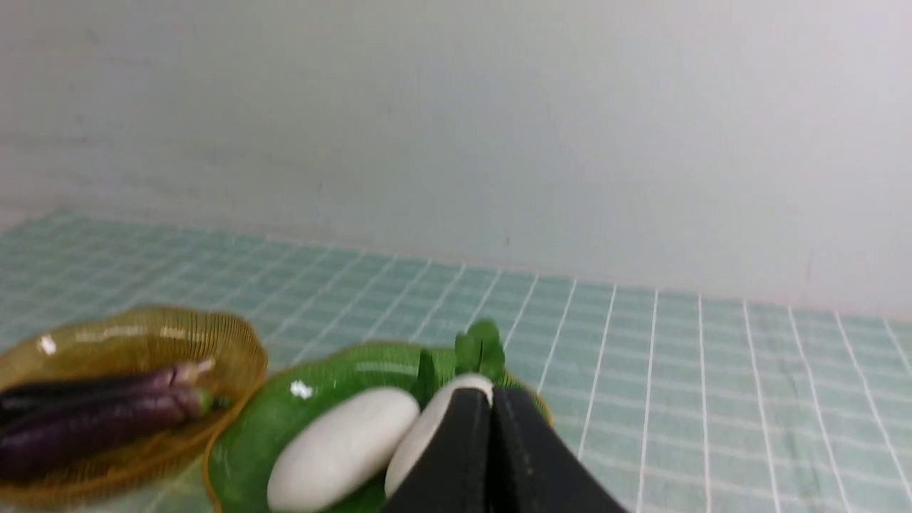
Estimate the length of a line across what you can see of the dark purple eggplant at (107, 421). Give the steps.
Real span ≈ 4.2 cm
Opposite edges: (98, 395), (116, 445)
Span in pixels = √((116 - 98)² + (445 - 395)²) = 53 px
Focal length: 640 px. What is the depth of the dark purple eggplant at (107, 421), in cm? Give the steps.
Distance from the camera = focal length × real span / span in pixels = 640 × 4.2 / 53 = 50.7 cm
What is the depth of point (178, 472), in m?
0.490
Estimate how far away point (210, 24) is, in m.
0.786
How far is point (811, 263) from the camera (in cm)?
70.3
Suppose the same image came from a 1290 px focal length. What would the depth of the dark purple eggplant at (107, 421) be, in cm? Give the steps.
Distance from the camera = focal length × real span / span in pixels = 1290 × 4.2 / 53 = 102.2 cm
